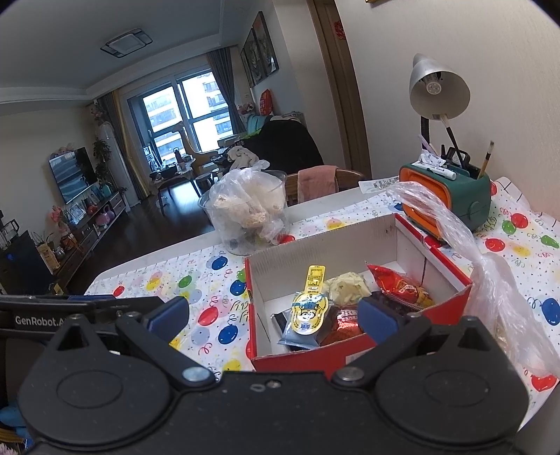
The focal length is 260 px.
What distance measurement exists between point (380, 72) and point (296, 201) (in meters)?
0.692

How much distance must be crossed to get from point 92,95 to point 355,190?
16.243 feet

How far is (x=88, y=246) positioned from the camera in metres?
2.733

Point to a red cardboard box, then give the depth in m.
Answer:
(354, 241), 0.450 m

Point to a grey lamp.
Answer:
[439, 87]

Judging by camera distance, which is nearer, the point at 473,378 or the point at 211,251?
the point at 473,378

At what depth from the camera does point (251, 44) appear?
268.8 centimetres

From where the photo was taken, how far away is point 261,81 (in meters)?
3.091

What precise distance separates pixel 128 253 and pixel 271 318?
281.5 centimetres

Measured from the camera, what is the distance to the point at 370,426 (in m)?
0.039

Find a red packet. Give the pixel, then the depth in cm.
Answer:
[399, 288], 34.4 cm

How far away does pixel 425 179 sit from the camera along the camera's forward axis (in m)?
0.472

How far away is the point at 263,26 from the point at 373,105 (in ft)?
6.057

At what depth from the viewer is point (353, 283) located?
0.407 meters

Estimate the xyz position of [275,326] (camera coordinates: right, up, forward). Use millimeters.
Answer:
(0, -147, 425)

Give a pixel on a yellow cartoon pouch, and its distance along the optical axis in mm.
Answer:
(310, 308), 365 mm

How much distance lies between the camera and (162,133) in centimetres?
444.0

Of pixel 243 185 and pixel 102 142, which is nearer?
pixel 243 185

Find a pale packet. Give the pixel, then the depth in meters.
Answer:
(346, 285), 0.409 meters

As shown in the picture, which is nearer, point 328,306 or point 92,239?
point 328,306

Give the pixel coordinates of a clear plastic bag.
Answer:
(489,290)

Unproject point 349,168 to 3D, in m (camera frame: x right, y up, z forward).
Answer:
(0.716, 0.678, 2.394)

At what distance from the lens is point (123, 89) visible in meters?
3.777
